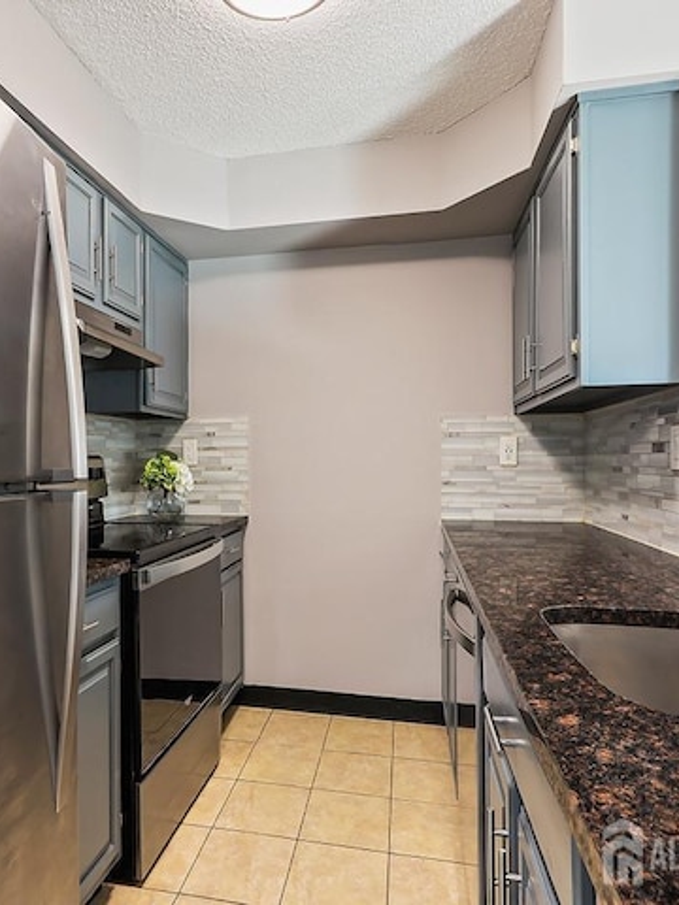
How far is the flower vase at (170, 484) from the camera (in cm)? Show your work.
Endpoints: (165, 451), (165, 517)
Actual size ≈ 29.4 cm
Size in the image = 517 − 451 = 66 px
Focal length ≈ 560 px
Depth = focal length × actual size / size in the image = 560 × 29.4 / 66 = 249.5 cm
